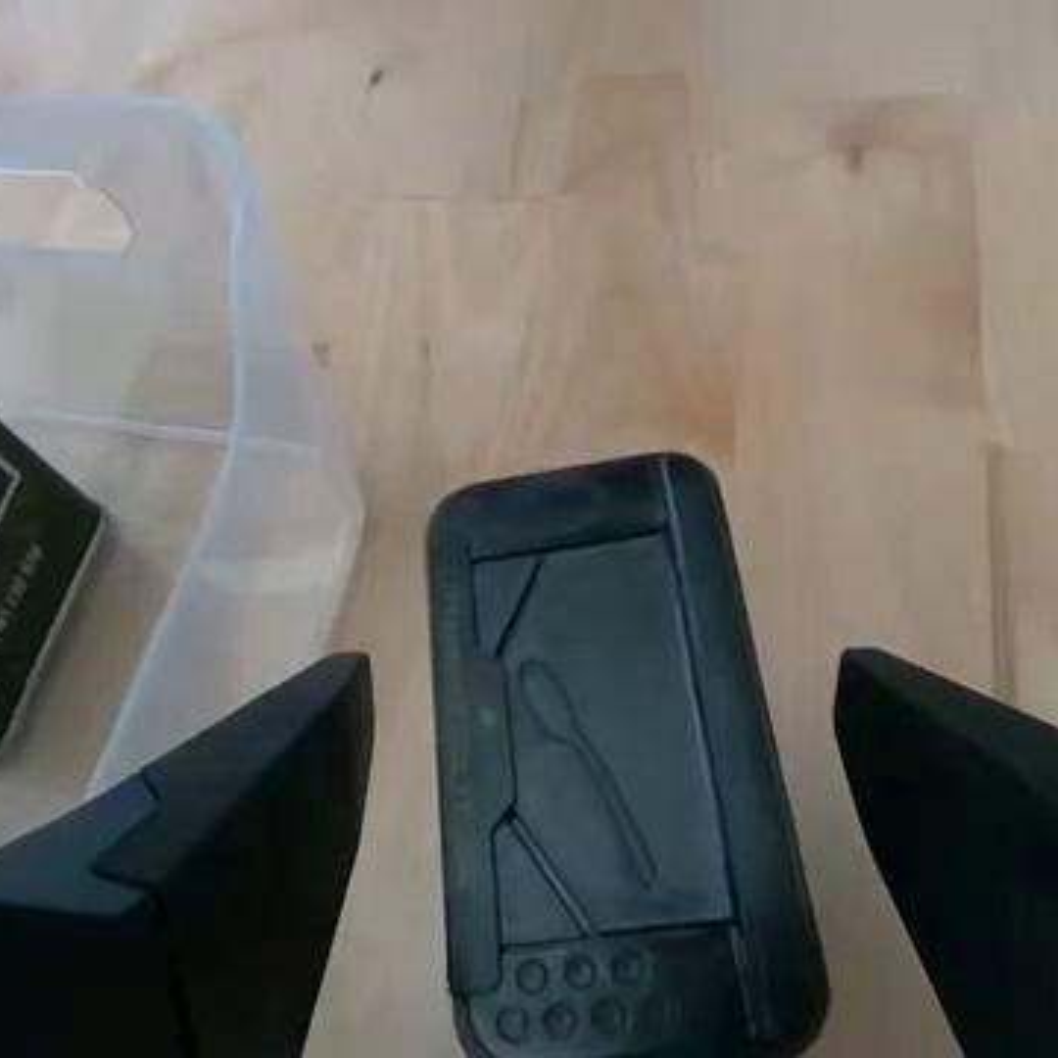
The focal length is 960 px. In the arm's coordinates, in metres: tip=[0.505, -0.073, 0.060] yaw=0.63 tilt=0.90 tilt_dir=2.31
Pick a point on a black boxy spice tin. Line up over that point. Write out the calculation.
Black boxy spice tin: at (621, 747)
Where the gripper would land: (592, 703)
Error right in the picture ≈ 0.003 m
Error up in the picture ≈ -0.013 m
Picture right, in the arm's axes = (cos(yaw), sin(yaw)) = (cos(0.63), sin(0.63)) = (0.808, 0.589)
Picture up, in the arm's axes = (-sin(yaw), cos(yaw)) = (-0.589, 0.808)
Move = error right · picture right + error up · picture up = 0.003 · (0.808, 0.589) + (-0.013) · (-0.589, 0.808) = (0.010, -0.009) m
Target = tip + move = (0.505, -0.073) + (0.010, -0.009) = (0.515, -0.082) m
Distance to move = √(0.010² + (-0.009)²) = 0.013 m
Lined up before the move (within 0.02 m)? 0.013 < 0.02, so yes
